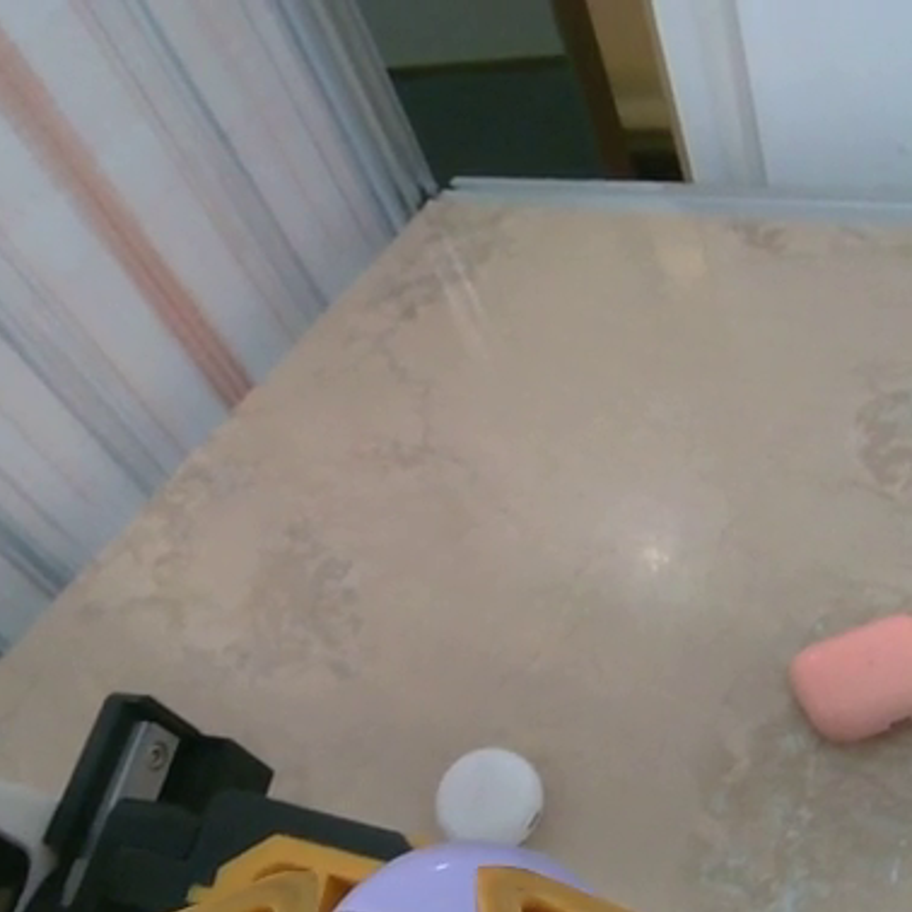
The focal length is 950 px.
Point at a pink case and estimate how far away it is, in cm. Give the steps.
Location: (886, 674)
Edge pixels: (857, 627), (892, 725)
Size in pixels = sqrt((892 - 857)**2 + (725 - 627)**2) = 104 px
Actual size ~ 4.3 cm
Distance = focal length * actual size / size in pixels = 950 * 4.3 / 104 = 39.3 cm
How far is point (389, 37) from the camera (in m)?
3.10
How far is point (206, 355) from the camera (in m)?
0.81
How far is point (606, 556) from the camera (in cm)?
50.8
